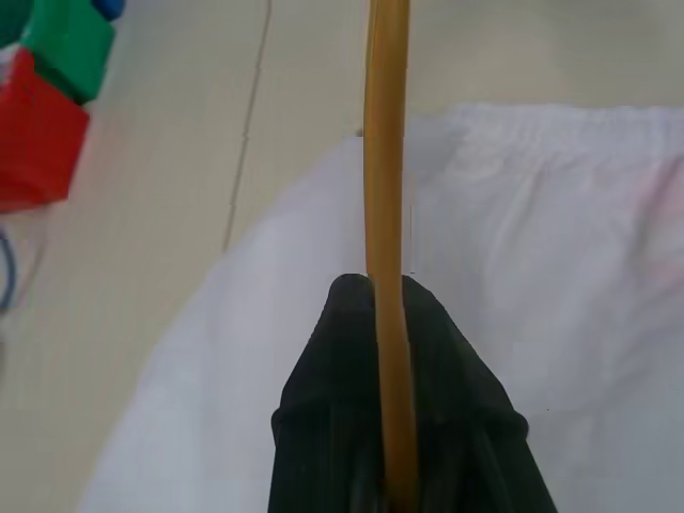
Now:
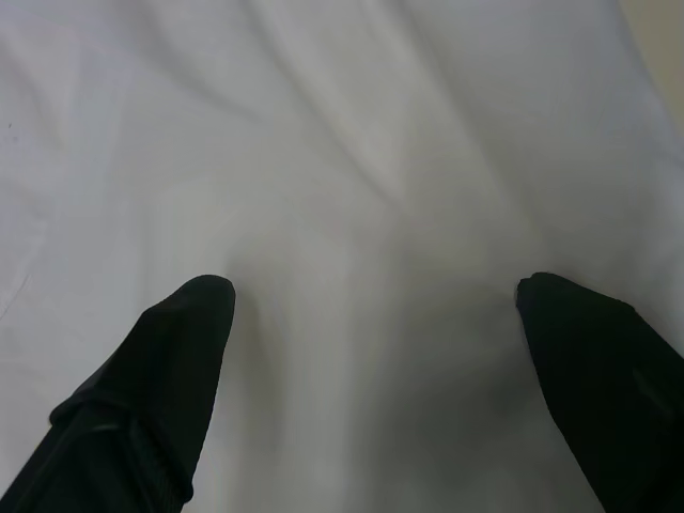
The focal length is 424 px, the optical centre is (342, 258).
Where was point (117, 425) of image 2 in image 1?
on the gripper
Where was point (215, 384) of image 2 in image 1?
on the gripper
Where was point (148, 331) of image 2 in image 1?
on the gripper
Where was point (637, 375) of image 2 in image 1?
on the gripper
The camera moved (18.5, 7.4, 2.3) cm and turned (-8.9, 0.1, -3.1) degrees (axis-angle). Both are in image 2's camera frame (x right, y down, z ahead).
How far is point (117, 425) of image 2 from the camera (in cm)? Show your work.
Same point in image 1: it moves with the camera, so can't triangulate
Depth by eye ≈ 5.7 cm
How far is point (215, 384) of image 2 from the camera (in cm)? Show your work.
Same point in image 1: it moves with the camera, so can't triangulate
Depth by eye ≈ 8.4 cm
